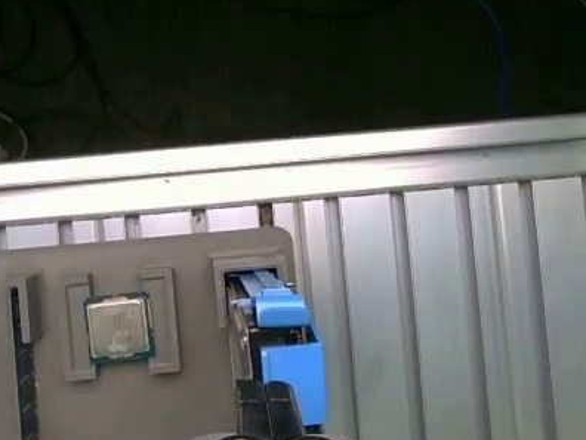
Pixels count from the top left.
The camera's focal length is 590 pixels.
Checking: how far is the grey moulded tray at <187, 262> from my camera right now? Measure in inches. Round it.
13 inches
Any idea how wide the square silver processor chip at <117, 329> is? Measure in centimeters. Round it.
4 centimeters
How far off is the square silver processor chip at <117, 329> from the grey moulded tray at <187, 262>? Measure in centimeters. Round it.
5 centimeters
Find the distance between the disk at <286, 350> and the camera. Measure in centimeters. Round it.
19 centimeters
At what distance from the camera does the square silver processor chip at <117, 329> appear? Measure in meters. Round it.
0.33 meters
